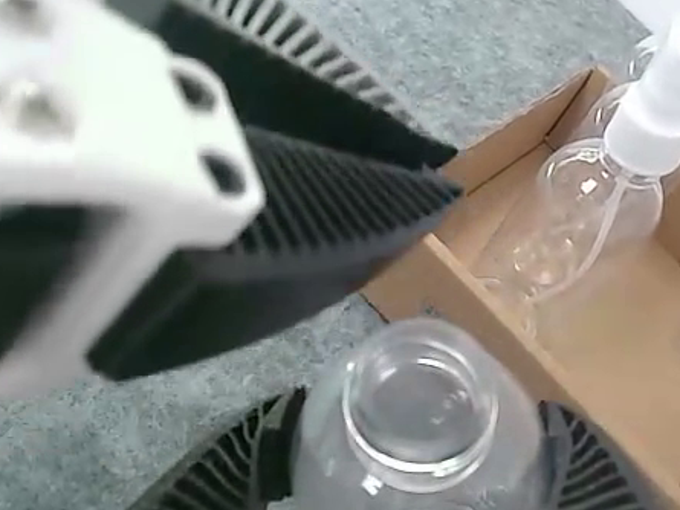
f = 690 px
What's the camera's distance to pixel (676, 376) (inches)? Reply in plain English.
I'd estimate 12.7in.
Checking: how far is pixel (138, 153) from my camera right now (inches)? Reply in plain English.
2.6in or so.
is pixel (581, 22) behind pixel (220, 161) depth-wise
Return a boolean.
true
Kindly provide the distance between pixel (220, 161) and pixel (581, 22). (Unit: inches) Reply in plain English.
I'd say 19.3in.
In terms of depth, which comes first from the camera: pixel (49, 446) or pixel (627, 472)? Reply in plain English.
Closer: pixel (627, 472)
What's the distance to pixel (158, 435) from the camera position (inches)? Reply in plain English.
Close to 10.1in.
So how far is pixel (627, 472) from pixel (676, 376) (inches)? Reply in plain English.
About 10.0in, straight-line.
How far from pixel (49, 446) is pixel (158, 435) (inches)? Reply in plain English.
Around 1.4in, point to point.
